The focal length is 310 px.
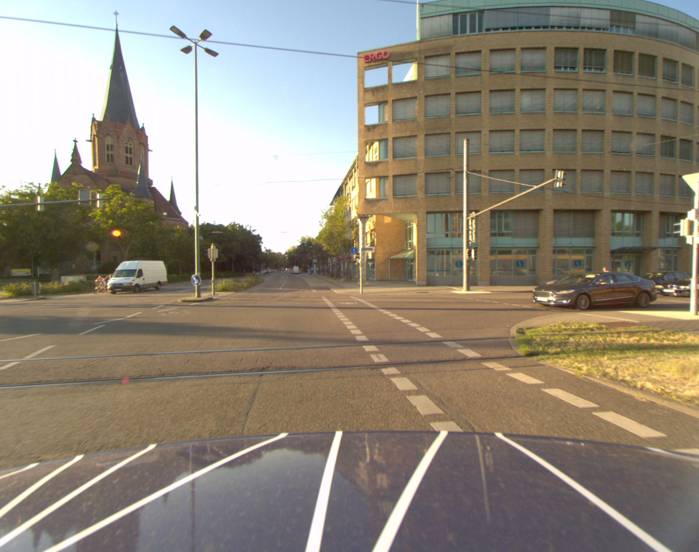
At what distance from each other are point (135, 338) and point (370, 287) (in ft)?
73.7

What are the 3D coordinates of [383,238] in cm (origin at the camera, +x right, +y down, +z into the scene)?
(423, -487, 3983)

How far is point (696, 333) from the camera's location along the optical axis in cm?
787

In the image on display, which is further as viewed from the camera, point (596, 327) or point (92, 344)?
point (596, 327)

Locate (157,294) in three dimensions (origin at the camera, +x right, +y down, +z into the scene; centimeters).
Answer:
(-1473, 142, 2329)

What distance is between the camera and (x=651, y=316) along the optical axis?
10367mm

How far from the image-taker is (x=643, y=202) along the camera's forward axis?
2936cm

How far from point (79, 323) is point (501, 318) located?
45.6ft

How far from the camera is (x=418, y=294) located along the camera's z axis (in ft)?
74.2

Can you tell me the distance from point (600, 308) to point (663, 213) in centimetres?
2925

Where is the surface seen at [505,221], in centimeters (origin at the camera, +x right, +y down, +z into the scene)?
(1404, -490, 2858)

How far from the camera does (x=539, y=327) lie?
27.8 feet

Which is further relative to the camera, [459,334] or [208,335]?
[208,335]

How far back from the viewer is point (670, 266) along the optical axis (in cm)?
3200

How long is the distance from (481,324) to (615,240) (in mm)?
30058

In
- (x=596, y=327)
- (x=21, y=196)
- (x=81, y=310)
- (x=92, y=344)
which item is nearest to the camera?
(x=92, y=344)

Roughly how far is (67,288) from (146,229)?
19.0 metres

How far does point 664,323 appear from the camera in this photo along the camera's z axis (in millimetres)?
9050

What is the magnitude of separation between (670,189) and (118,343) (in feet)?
145

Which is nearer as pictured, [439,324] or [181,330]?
[181,330]

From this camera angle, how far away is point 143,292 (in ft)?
84.1

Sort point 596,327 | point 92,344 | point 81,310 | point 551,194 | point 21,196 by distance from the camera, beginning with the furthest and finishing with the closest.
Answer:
1. point 21,196
2. point 551,194
3. point 81,310
4. point 596,327
5. point 92,344

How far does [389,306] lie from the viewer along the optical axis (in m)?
13.4
